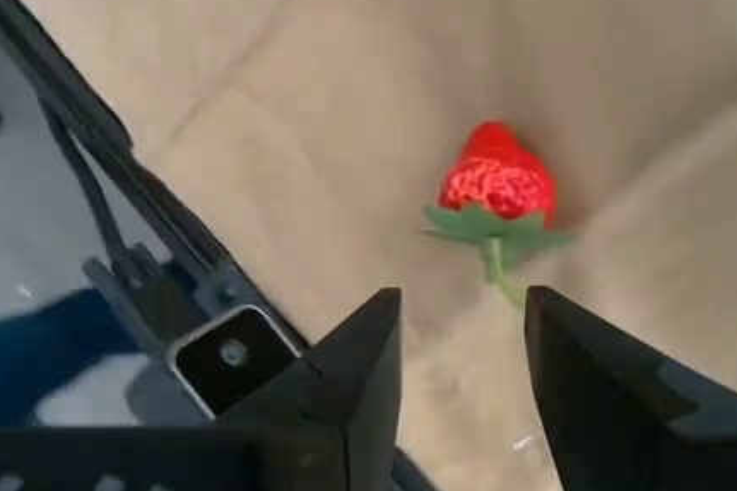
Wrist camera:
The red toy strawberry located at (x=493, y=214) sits 1.9 inches from the gripper's fingertips.
